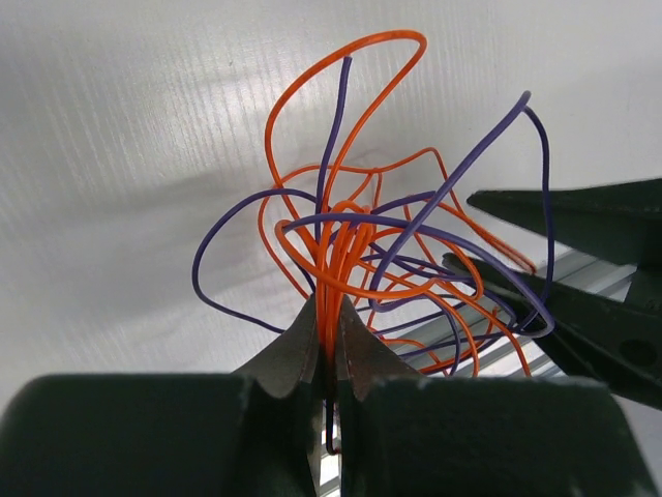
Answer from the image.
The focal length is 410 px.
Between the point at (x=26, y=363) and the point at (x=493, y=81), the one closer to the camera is the point at (x=26, y=363).
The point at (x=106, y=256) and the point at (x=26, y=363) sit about 5 centimeters from each other.
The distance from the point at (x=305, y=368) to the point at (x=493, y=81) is 20 centimeters.
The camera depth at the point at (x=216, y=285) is 18 centimeters.
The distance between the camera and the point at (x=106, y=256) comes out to 16 centimeters.
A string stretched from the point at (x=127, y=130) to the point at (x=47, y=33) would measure 4 centimeters.
